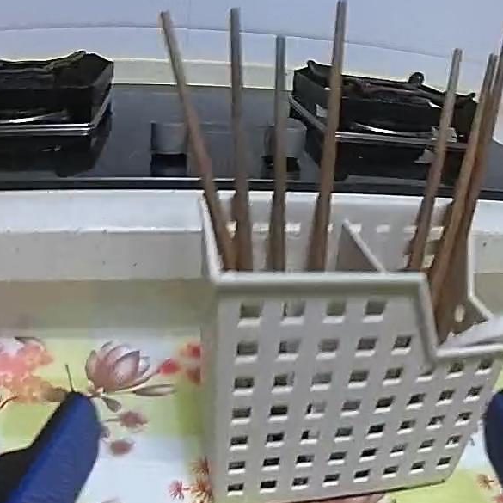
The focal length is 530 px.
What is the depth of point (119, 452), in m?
0.287
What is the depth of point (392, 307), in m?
0.212
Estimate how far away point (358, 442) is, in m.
0.250
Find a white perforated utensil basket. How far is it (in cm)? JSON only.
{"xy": [334, 390], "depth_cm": 22.8}
